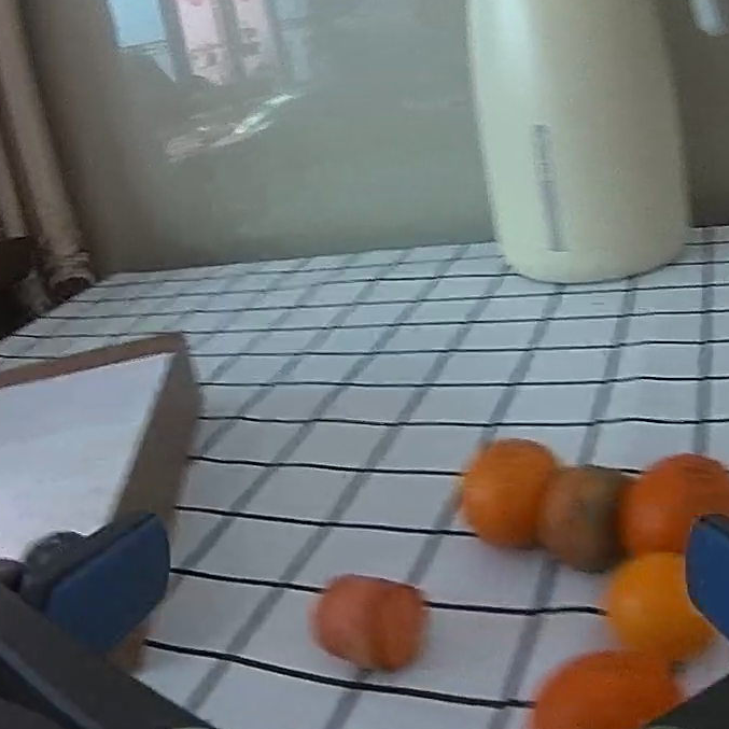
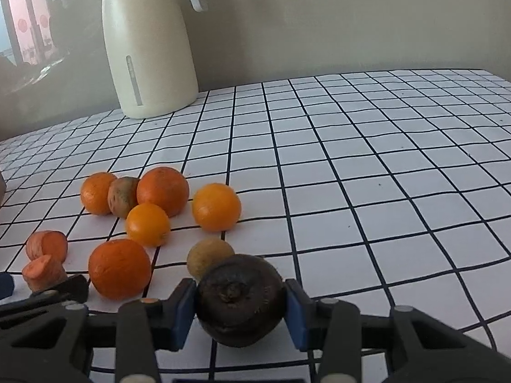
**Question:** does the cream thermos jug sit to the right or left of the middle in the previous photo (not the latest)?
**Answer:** right

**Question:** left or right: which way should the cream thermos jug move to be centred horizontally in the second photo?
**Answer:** right

